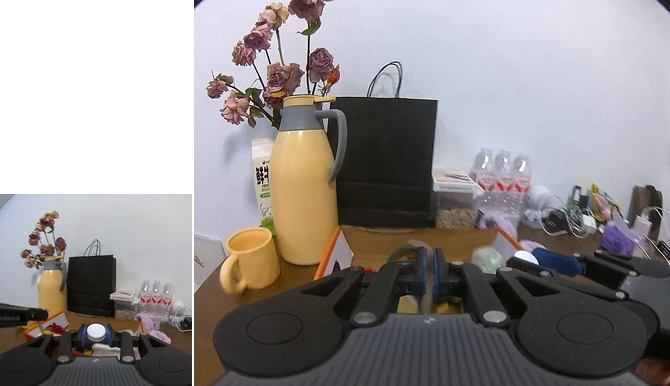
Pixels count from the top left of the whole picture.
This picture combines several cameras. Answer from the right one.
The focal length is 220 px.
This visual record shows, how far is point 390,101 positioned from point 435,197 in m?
0.251

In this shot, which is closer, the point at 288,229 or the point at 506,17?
the point at 288,229

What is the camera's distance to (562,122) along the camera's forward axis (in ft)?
2.072

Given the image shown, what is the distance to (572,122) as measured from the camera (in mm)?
635

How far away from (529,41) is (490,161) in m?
0.433

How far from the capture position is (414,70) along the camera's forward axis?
1.744 ft

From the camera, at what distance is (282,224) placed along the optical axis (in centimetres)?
33.8

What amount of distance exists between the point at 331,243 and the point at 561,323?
0.338 metres

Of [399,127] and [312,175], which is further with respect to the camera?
[399,127]

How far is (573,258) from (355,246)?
37.0cm

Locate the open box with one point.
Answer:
(422, 242)

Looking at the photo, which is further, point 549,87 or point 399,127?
point 549,87

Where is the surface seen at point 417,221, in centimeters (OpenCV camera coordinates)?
(-3.2, 5.6, 53.3)

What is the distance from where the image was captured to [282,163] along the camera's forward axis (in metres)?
0.312

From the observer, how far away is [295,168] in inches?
12.57

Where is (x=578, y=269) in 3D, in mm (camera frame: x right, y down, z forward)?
(125, 60, 151)

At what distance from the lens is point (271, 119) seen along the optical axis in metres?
0.400

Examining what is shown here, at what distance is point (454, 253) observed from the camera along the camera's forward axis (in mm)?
447
